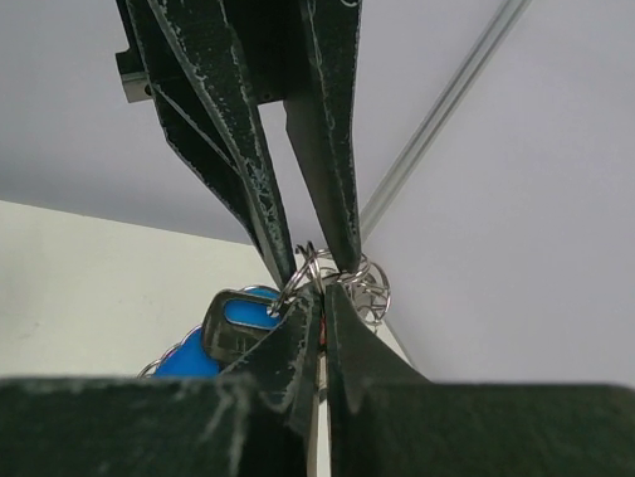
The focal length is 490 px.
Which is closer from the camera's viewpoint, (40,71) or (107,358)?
(107,358)

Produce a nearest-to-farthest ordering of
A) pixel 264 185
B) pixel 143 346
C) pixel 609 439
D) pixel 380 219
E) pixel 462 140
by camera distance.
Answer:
pixel 609 439 < pixel 264 185 < pixel 143 346 < pixel 462 140 < pixel 380 219

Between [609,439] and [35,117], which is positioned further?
[35,117]

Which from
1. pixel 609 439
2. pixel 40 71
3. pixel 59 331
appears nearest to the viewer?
pixel 609 439

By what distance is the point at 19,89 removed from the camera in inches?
25.44

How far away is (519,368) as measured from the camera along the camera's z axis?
723mm

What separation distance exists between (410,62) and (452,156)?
18.4 centimetres

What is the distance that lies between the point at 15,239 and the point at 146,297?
0.578 feet

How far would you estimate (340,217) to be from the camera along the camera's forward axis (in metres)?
0.15

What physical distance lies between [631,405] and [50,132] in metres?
0.79

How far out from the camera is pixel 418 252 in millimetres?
921

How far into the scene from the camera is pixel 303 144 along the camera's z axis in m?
0.16

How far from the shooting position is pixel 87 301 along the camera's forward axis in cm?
60.6

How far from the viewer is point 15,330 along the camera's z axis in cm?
52.6

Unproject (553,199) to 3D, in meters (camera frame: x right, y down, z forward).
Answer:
(0.355, -0.058, 0.722)

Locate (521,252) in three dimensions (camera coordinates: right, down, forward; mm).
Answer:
(317, 21, 752)

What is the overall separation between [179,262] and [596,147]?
636 millimetres

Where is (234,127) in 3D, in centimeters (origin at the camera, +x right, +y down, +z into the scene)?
(-2.2, -2.9, 13.0)

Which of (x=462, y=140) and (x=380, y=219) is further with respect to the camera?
(x=380, y=219)

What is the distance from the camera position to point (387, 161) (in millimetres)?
970

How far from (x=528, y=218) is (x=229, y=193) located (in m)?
0.69

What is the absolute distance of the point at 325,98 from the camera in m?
0.14

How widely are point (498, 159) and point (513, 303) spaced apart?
9.53 inches
